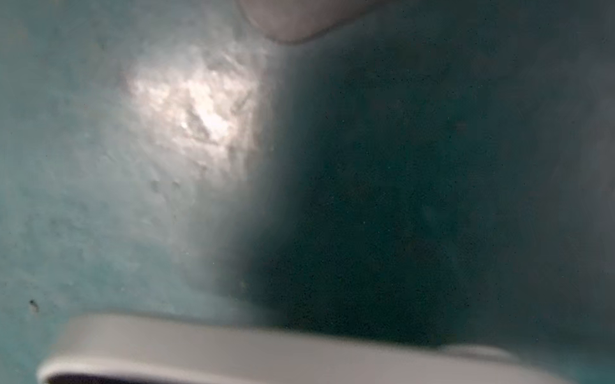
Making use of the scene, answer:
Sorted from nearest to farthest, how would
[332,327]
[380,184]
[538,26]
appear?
[538,26] < [380,184] < [332,327]

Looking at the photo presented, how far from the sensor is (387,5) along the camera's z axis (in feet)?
0.231

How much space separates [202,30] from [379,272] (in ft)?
0.203

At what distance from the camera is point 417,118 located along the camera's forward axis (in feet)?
0.261

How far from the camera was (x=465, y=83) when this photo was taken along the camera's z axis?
7.5cm

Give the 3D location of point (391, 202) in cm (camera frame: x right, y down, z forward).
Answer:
(1.8, 0.2, 9.0)

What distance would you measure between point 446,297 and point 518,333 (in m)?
0.019

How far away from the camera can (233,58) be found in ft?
0.269

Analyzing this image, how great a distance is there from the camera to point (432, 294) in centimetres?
10.0

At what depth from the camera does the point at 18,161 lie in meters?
0.109

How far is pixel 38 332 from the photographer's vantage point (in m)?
0.147

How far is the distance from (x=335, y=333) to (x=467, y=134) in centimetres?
6.1

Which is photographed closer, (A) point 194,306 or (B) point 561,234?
(B) point 561,234

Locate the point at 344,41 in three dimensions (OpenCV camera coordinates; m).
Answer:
(0.007, -0.025, 0.075)

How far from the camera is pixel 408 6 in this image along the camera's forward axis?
7.0 centimetres

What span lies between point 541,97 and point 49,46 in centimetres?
9.7

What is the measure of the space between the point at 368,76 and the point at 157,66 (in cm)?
4.2

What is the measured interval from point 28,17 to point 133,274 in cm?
6.5

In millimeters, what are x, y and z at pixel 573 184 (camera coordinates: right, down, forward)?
(50, -1, 80)

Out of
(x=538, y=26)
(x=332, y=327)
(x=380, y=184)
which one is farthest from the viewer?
(x=332, y=327)

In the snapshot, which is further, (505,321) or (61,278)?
(61,278)

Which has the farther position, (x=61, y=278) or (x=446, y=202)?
(x=61, y=278)

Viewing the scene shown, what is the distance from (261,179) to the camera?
0.095 meters
